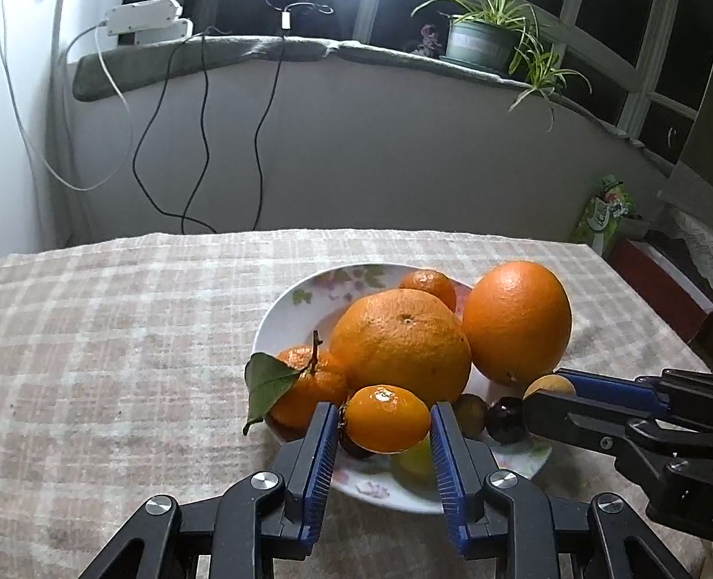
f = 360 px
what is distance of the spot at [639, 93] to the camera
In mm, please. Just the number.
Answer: 1369
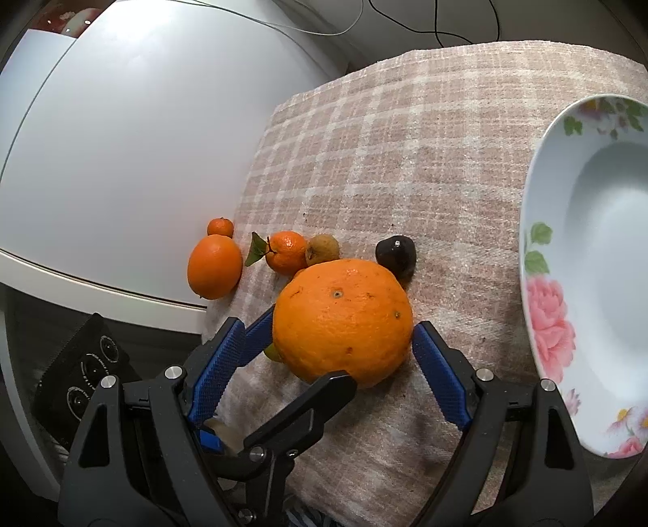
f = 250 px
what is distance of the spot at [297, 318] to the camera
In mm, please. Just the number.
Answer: 107
